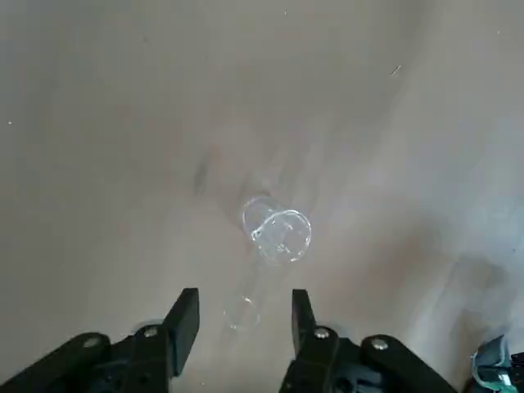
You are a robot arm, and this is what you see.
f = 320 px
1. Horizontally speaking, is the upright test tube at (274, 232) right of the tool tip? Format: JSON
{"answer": true}
